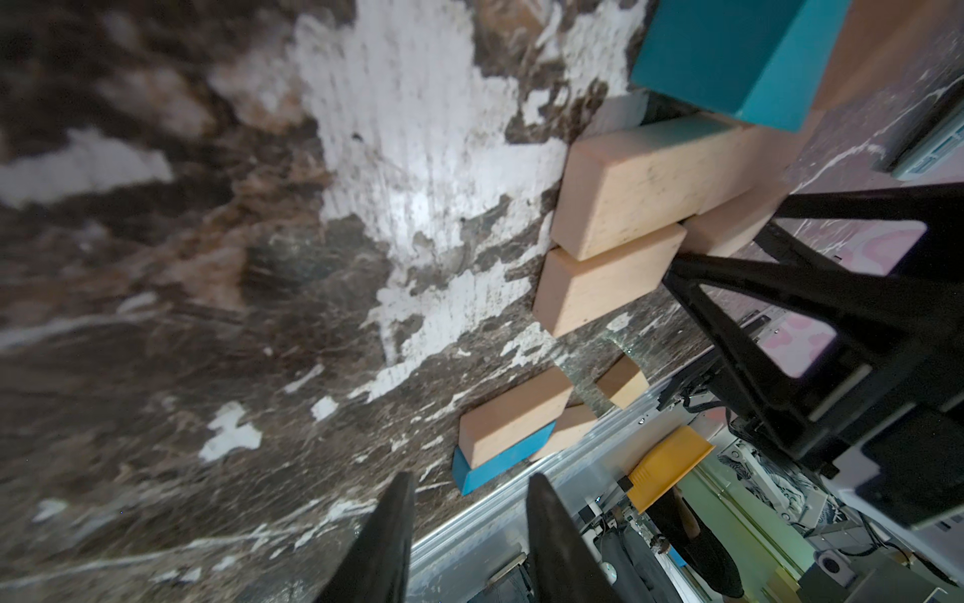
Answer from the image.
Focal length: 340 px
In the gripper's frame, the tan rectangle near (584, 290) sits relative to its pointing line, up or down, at 40 mm up.
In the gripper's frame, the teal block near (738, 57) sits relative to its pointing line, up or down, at 99 mm up.
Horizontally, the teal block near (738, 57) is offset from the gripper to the right.
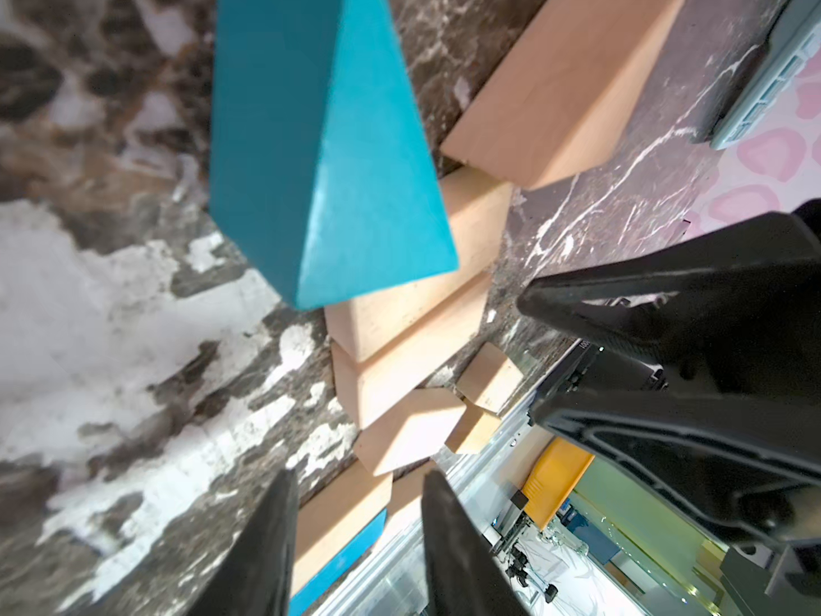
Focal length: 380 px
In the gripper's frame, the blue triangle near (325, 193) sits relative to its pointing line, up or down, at 76 mm up.
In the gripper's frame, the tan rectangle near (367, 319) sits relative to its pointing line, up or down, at 39 mm up.
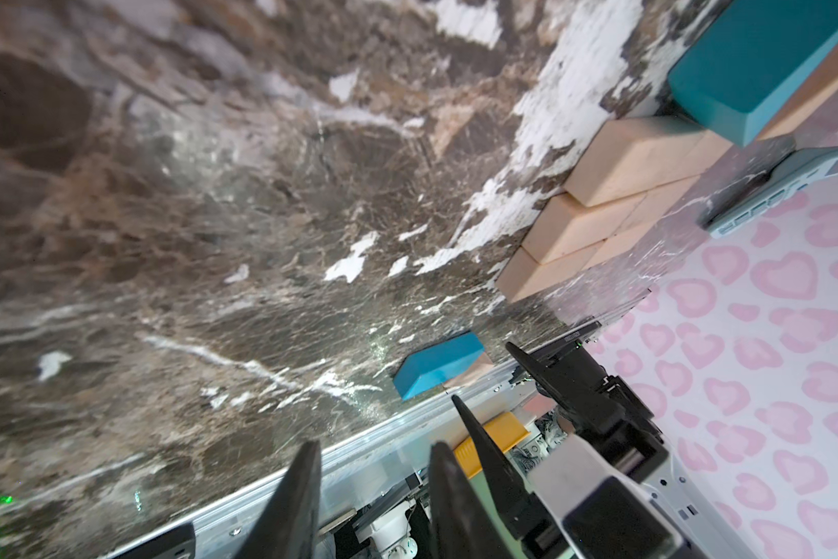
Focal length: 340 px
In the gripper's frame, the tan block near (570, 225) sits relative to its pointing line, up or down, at 35 mm up.
